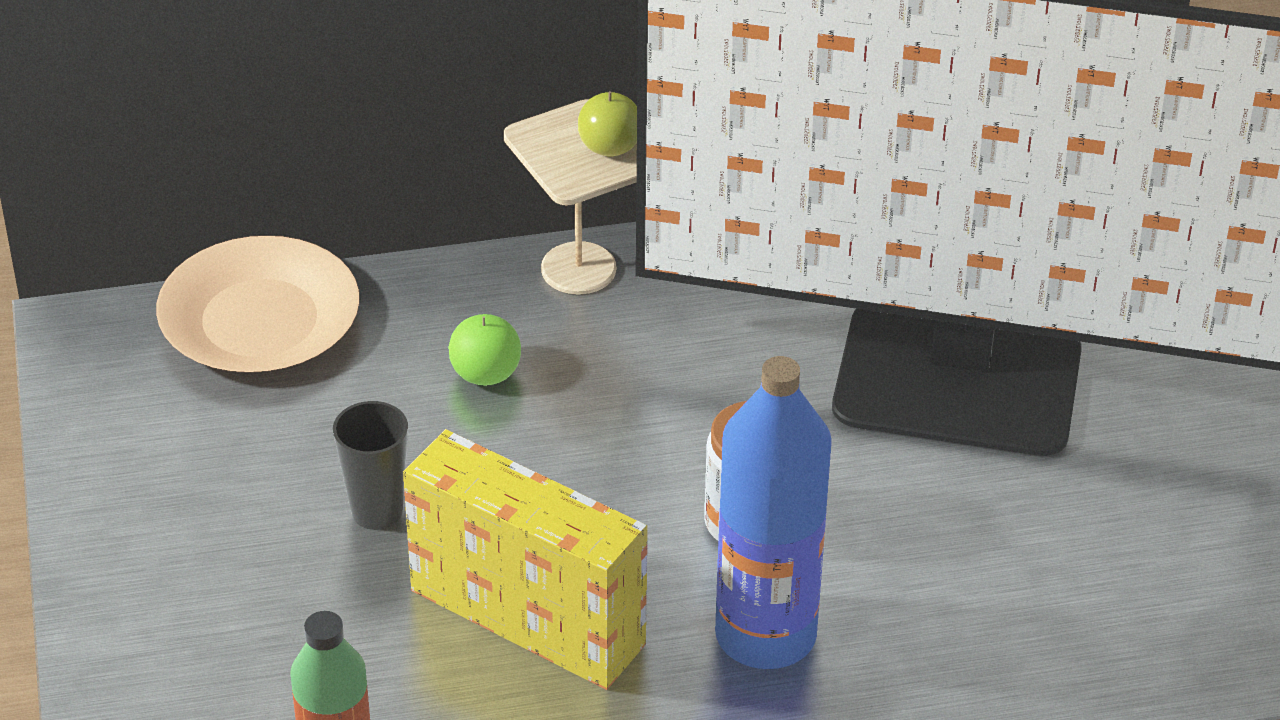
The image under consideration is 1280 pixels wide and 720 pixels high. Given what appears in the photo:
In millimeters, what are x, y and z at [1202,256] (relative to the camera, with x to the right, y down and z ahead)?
(496, -91, 2556)

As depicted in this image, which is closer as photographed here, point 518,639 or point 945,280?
point 518,639

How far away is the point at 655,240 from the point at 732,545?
15.78 inches

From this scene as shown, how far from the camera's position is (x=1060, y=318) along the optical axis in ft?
8.659

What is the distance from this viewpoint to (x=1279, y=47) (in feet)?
7.839

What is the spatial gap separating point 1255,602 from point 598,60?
92.8cm

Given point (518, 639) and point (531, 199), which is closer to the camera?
point (518, 639)

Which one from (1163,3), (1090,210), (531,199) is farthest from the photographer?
(531,199)

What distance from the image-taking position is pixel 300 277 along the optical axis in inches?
110.62

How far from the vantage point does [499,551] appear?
2.413 metres

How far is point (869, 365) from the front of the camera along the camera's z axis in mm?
2723

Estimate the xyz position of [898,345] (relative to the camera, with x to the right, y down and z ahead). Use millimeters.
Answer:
(245, -14, 2743)

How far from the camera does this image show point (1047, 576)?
2544 mm

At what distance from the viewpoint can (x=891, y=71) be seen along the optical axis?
248.9 cm

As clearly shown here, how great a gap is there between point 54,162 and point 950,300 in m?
0.953

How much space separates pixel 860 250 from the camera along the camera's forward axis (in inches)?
103.69

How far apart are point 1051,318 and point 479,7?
27.45 inches
